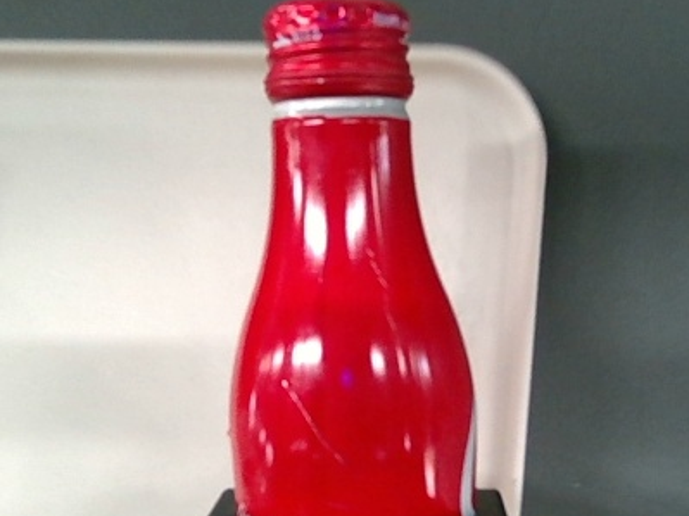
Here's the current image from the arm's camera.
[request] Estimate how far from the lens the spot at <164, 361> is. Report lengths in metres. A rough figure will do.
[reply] Its depth is about 0.24 m.
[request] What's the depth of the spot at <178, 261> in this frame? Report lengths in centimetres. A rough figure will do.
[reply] Somewhere near 25 cm.
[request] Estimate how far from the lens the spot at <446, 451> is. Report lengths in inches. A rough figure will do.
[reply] That's 5 in.
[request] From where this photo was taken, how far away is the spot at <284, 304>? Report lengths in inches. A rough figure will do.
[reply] Maybe 5 in.
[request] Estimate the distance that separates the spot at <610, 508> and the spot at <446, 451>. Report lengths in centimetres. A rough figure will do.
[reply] Straight line: 12 cm.
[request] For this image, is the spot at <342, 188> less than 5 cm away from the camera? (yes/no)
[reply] No
